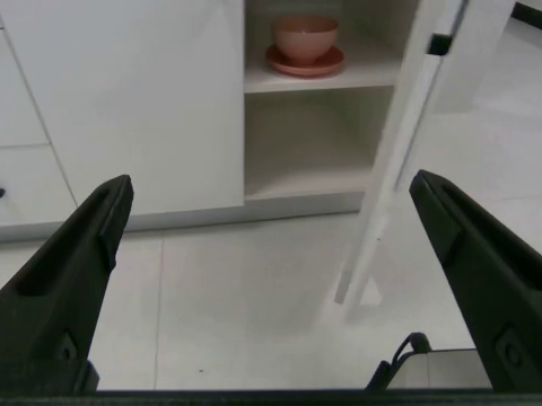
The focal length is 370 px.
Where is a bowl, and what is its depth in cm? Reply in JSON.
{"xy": [300, 41], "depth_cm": 73.7}
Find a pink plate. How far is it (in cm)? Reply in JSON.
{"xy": [331, 61], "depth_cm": 76.9}
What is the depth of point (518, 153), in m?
1.243
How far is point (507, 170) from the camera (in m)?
1.179
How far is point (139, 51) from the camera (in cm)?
63.7
